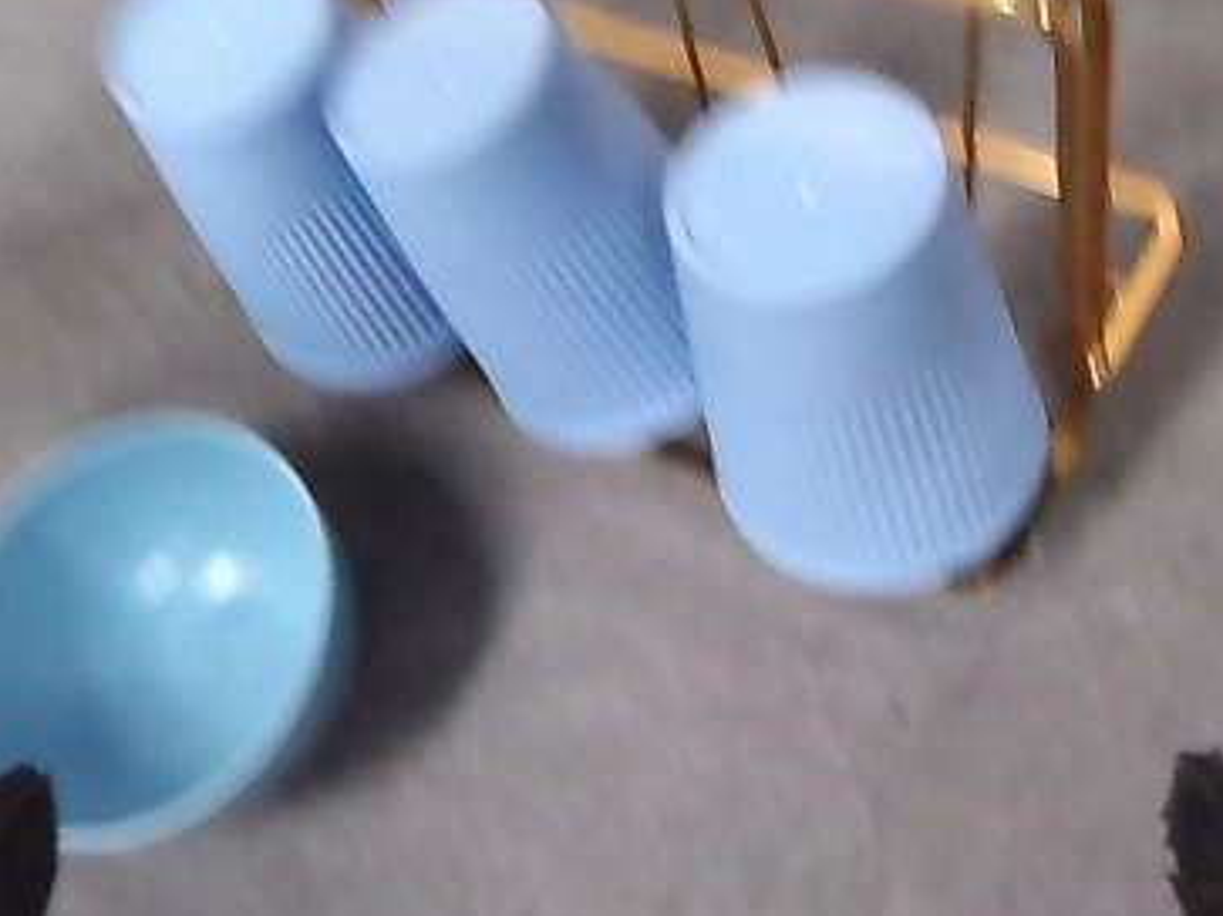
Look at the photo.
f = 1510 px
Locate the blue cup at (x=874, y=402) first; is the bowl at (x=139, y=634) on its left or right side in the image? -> left
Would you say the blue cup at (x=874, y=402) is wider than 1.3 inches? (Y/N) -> Y
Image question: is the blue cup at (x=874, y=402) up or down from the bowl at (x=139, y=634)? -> up
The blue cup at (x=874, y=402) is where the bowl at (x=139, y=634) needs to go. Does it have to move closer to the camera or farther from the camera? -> closer
